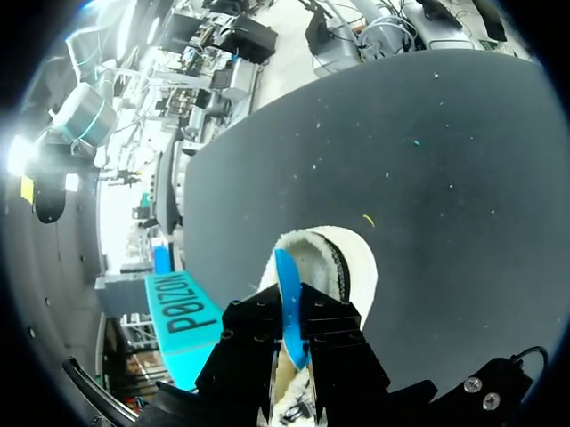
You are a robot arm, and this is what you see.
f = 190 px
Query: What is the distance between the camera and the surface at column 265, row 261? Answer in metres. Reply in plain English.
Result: The z-distance from the camera to the surface at column 265, row 261 is 0.229 metres.
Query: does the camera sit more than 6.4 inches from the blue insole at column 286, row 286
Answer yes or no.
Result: No.
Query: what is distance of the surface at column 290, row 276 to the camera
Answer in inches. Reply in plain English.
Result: The z-distance from the camera to the surface at column 290, row 276 is 3.9 inches.
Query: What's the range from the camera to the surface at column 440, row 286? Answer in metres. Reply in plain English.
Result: The estimated depth of the surface at column 440, row 286 from the camera is 0.093 metres.
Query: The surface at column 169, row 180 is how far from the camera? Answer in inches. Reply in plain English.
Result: The surface at column 169, row 180 is at a depth of 40.0 inches.
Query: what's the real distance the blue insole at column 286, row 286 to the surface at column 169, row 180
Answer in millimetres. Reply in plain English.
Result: The distance separating the blue insole at column 286, row 286 and the surface at column 169, row 180 is roughly 1234 millimetres.
